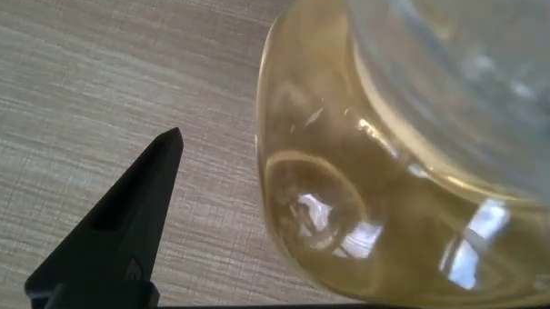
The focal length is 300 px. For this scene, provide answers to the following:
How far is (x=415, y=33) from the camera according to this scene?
9.10 inches

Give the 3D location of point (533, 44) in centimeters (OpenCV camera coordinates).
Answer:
(19.8, -8.4, 22.6)

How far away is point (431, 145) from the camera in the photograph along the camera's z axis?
0.22 meters

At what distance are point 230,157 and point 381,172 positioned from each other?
0.10m

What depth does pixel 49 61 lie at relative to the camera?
20.6 centimetres

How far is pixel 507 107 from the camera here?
0.764ft

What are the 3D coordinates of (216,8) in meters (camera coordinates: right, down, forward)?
(-0.044, -0.112, 0.226)

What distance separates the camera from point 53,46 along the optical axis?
0.683 feet

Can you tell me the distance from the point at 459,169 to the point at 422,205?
0.04 m

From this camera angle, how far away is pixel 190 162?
0.20 meters

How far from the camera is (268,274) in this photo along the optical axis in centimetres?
19.2

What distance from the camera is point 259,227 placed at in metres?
0.20

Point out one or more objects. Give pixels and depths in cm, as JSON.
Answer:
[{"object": "bottle", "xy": [419, 125], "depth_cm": 22.4}]

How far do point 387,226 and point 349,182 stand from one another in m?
0.04

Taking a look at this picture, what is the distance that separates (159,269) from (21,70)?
0.17 meters
